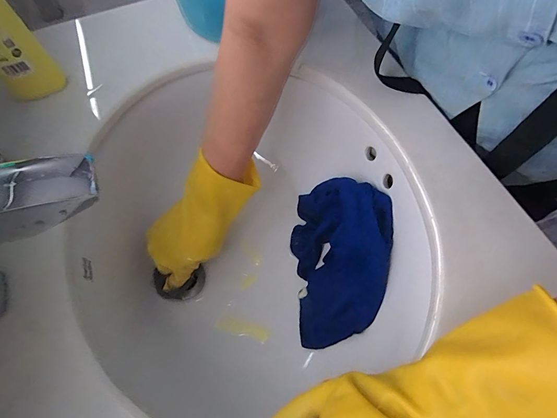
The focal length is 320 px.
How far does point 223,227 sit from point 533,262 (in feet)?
1.109

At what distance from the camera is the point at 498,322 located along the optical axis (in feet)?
0.676

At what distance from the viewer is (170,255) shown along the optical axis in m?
0.425

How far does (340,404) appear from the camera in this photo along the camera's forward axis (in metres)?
0.223

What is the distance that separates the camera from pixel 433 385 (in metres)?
0.208

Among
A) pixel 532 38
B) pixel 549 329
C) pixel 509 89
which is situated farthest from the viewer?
pixel 509 89

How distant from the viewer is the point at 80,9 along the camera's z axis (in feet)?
2.887

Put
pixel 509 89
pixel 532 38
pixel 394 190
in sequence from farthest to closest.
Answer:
pixel 394 190 → pixel 509 89 → pixel 532 38

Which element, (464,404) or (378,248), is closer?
(464,404)

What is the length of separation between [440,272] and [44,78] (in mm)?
513

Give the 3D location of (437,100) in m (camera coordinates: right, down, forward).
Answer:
(0.192, -0.131, 0.385)

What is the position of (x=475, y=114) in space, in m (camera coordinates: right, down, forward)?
(0.217, -0.104, 0.350)

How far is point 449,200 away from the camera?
0.339 m

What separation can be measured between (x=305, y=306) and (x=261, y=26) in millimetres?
337

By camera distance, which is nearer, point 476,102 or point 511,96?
point 511,96

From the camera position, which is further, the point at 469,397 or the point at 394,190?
the point at 394,190

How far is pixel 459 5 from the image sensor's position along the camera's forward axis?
214mm

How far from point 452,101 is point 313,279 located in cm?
27.6

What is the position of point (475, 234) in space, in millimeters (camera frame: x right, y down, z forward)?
(199, 26, 321)

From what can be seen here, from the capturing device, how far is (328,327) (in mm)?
398

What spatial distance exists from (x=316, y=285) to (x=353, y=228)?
101mm

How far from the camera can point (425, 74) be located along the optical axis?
0.372 m

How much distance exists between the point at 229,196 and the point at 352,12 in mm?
330
